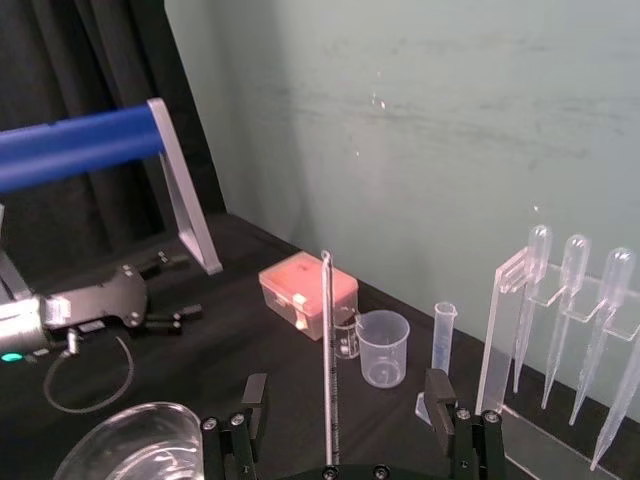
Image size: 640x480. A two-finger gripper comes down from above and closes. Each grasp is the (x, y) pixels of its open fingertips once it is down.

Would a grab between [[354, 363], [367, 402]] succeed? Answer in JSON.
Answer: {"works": false, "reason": "finger_hits_object"}

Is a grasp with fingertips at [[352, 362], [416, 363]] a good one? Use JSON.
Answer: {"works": true}

